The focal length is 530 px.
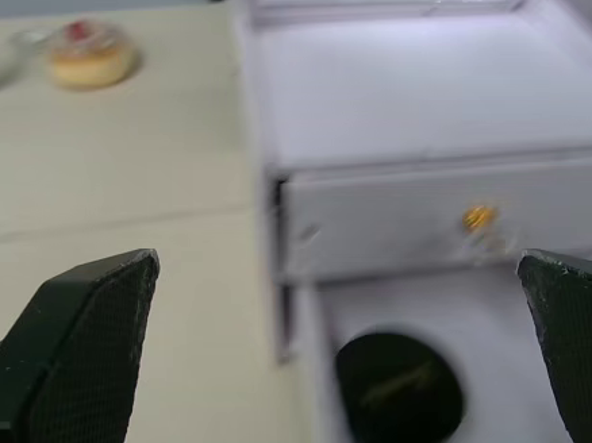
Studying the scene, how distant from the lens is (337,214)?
0.649ft

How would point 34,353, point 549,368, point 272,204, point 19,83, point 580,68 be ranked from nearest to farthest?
point 34,353, point 549,368, point 272,204, point 580,68, point 19,83

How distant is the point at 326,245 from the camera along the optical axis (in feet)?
0.678

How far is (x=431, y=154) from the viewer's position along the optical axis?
0.190m

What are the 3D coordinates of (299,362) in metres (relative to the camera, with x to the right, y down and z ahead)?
(0.002, 0.068, 0.258)

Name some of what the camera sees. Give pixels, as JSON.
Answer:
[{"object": "small clear dish", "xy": [88, 54]}]

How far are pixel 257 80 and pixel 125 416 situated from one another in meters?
0.172

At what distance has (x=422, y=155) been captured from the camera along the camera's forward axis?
0.624 ft

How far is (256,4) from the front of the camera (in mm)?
268

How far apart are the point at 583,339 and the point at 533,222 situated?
0.146 metres

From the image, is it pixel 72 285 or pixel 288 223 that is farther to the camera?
pixel 288 223

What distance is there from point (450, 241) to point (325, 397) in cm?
8.0

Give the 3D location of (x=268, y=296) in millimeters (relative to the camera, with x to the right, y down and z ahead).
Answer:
(-12, 32, 230)

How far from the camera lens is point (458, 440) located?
0.219m

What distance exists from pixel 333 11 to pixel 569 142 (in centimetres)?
14.1

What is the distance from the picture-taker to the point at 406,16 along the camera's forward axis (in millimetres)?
283

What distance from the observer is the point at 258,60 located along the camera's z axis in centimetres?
24.4
